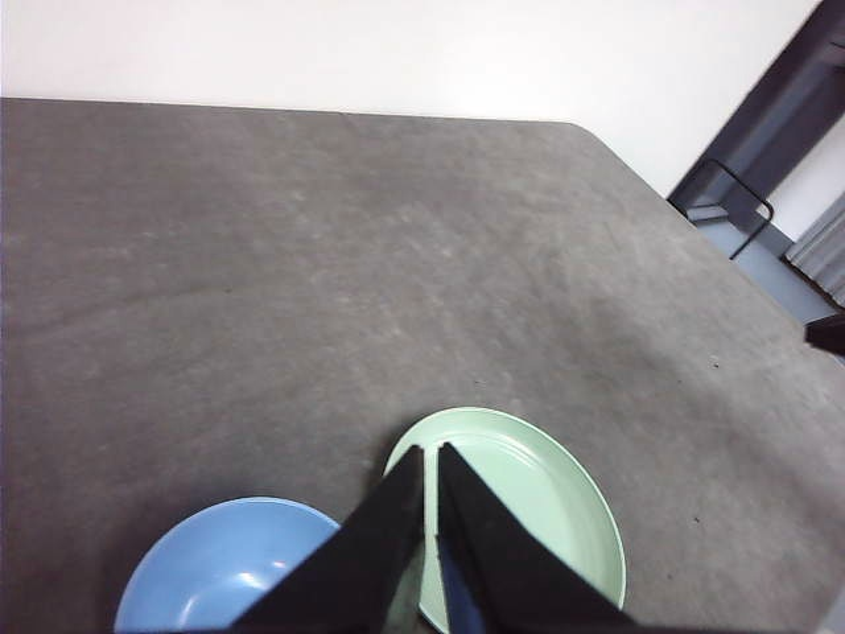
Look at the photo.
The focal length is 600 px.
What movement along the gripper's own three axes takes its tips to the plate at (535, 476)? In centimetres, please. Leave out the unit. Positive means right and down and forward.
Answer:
(+8.6, +23.4, +32.6)
